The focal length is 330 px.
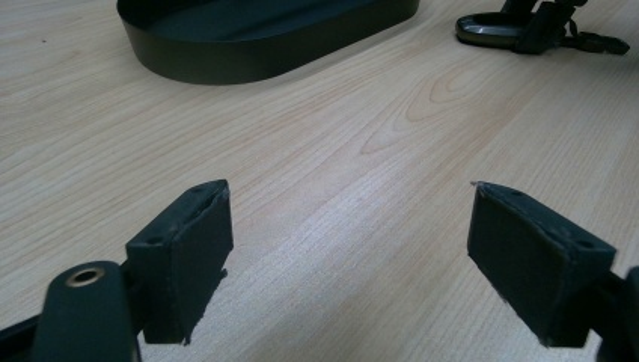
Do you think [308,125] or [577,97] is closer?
[308,125]

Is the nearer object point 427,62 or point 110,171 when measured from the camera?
point 110,171

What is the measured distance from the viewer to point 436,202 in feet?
0.55

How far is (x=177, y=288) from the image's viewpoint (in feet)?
0.21

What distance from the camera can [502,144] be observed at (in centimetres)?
19.8

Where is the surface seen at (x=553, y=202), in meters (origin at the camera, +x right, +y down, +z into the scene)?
(0.122, 0.011, 0.169)

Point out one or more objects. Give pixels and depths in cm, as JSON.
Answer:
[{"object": "fob", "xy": [489, 27], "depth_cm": 27.6}, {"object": "tray", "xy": [228, 68], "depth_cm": 22.1}]

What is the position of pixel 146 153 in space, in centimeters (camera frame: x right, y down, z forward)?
(-9.7, -1.6, 18.3)

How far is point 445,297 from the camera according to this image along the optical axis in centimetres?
13.3

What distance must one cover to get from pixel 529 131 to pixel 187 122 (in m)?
0.22

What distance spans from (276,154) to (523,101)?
0.587 feet

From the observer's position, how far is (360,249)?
14.7 cm

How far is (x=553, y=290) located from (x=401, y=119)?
15.9 centimetres

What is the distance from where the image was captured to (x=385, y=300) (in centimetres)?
13.2

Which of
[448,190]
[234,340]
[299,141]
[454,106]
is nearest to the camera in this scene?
[234,340]

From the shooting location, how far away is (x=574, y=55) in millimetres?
282

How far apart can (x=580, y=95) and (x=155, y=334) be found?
0.979ft

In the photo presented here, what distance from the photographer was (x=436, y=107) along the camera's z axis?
0.725 feet
